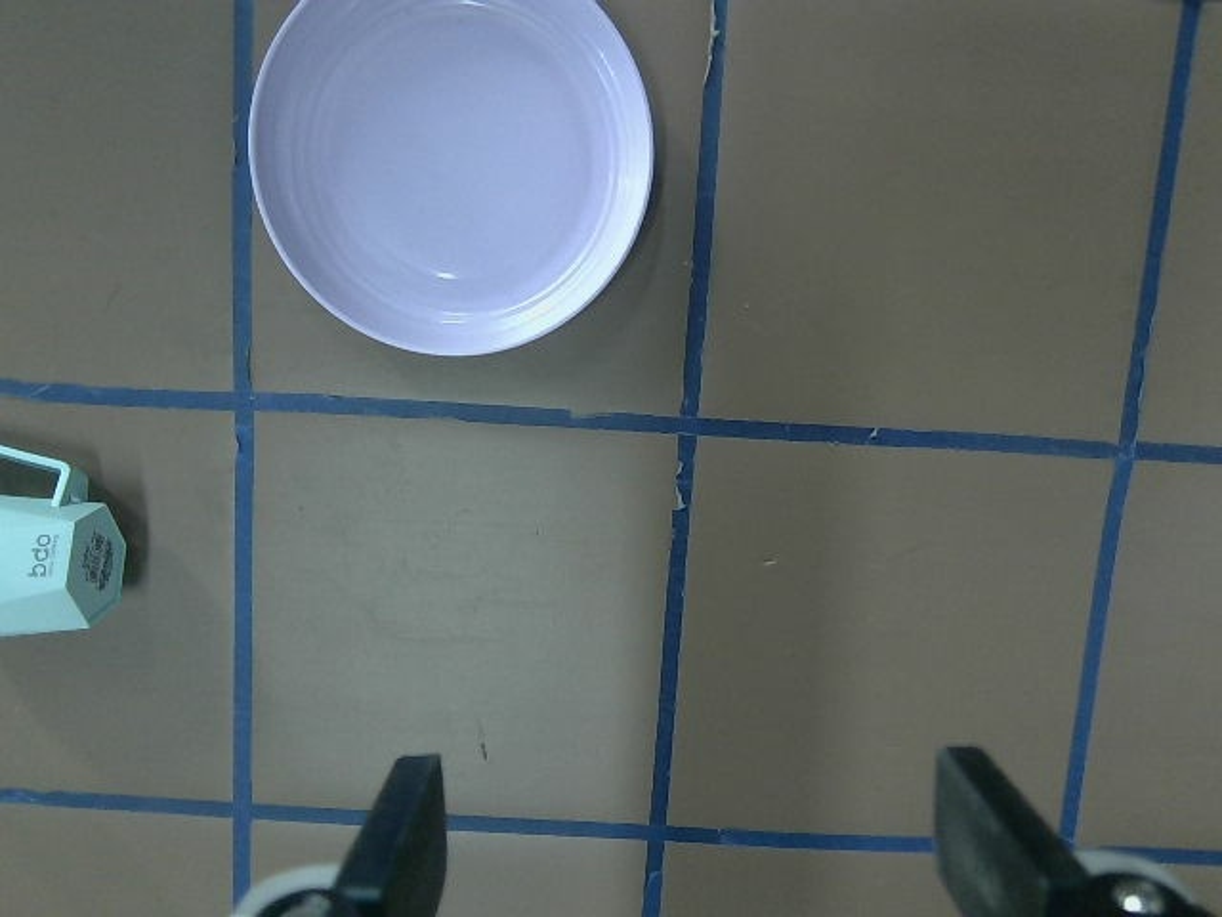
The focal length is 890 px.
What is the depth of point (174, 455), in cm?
48.6
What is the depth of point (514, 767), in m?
0.51
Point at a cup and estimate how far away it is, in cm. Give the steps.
Pixel: (42, 564)
Endpoints: (63, 461), (63, 629)
Size in pixels = 629 - 461 = 168 px
Actual size ≈ 8.8 cm
Distance from the camera = focal length · actual size / size in pixels = 890 · 8.8 / 168 = 46.6 cm
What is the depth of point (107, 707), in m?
0.51
